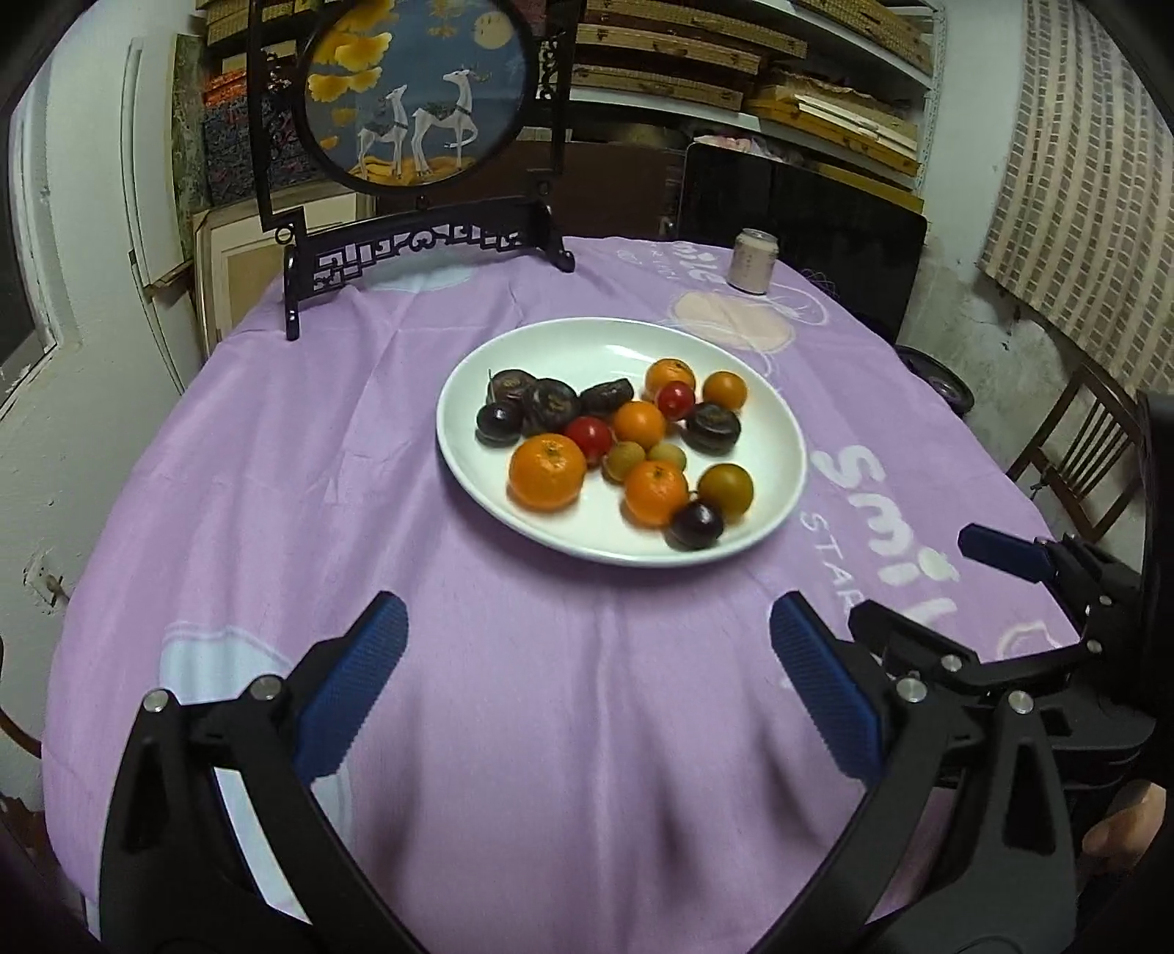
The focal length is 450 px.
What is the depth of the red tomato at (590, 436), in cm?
28.4
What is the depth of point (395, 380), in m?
0.355
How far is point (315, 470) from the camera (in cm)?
27.4
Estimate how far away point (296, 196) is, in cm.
88.1
